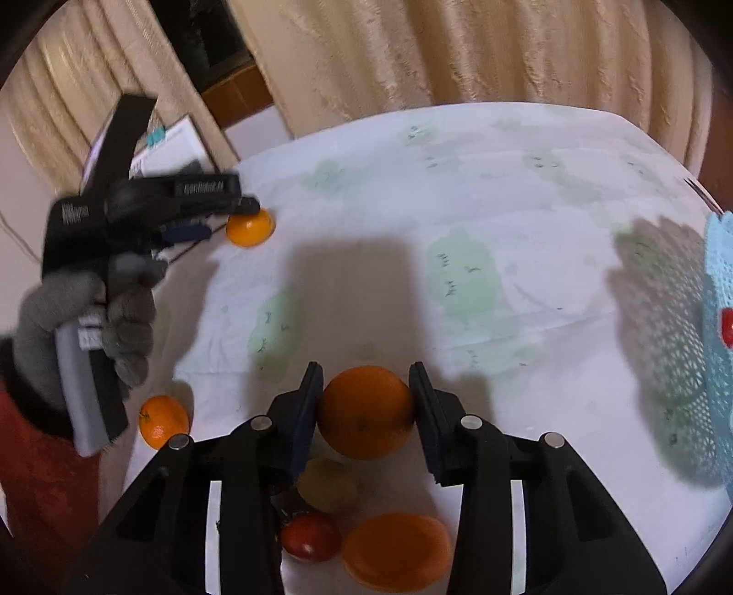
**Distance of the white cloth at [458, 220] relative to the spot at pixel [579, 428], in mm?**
The direct distance between the spot at pixel [579, 428] and the white cloth at [458, 220] works out to 152 mm.

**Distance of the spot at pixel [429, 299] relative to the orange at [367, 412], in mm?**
The direct distance between the orange at [367, 412] and the spot at pixel [429, 299] works out to 83 mm.

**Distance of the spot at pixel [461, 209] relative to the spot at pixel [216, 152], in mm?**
The direct distance between the spot at pixel [216, 152] and the spot at pixel [461, 209] works out to 586 mm.

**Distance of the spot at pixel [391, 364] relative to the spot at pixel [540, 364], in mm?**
The direct distance between the spot at pixel [540, 364] and the spot at pixel [391, 364] works out to 76 mm.

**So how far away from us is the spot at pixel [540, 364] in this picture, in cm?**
From where the picture was taken, the spot at pixel [540, 364] is about 11.5 cm away.

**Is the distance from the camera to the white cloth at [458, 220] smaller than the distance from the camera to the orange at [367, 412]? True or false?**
False

